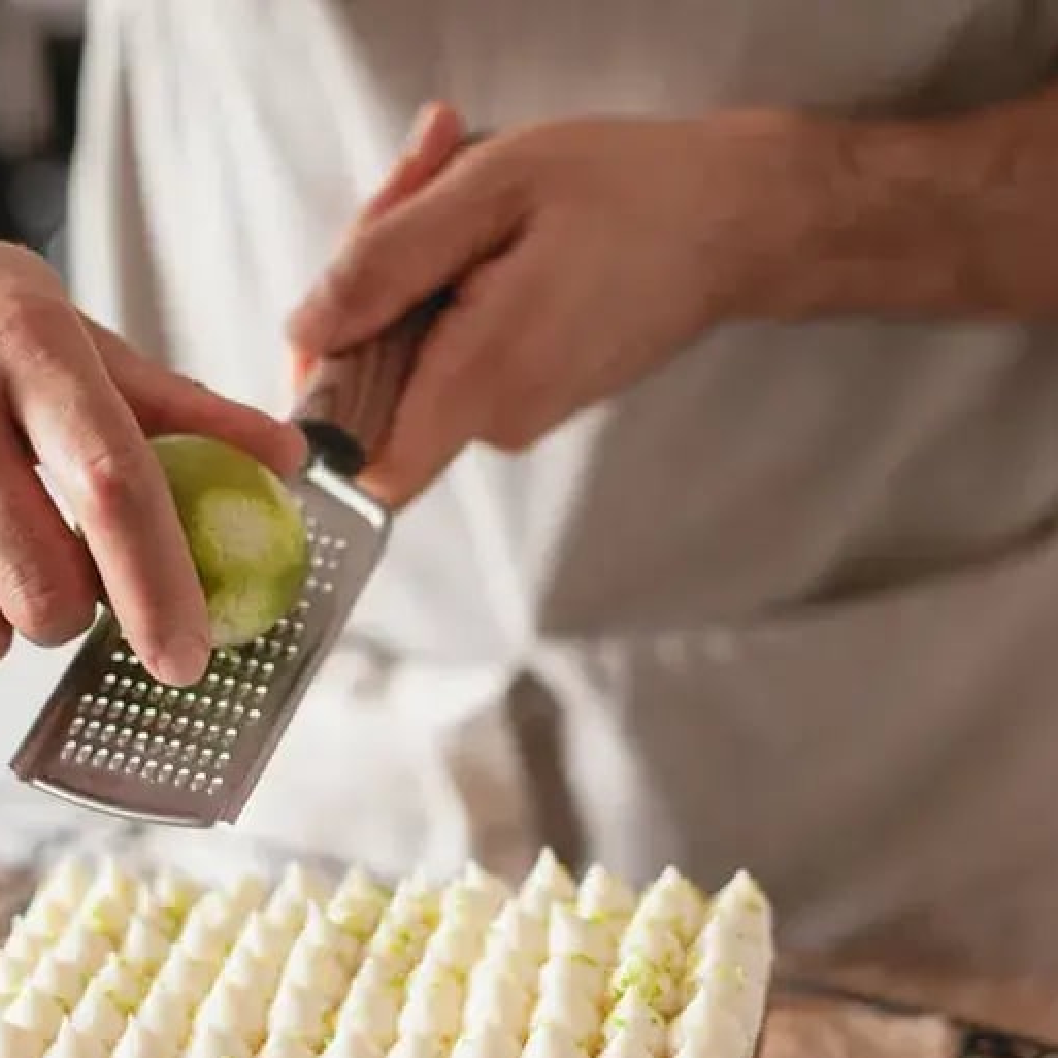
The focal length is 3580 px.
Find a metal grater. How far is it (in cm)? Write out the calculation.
Pixel: (252, 681)
Endpoints: (106, 811), (440, 295)
Apparent size = √((440 - 106)² + (811 - 295)²) = 615 px
Real size ≈ 16.5 cm
Depth = focal length × real size / apparent size = 3580 × 16.5 / 615 = 96.0 cm
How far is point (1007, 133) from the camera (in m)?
1.185
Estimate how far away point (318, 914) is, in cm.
103.1
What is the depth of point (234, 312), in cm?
124.4
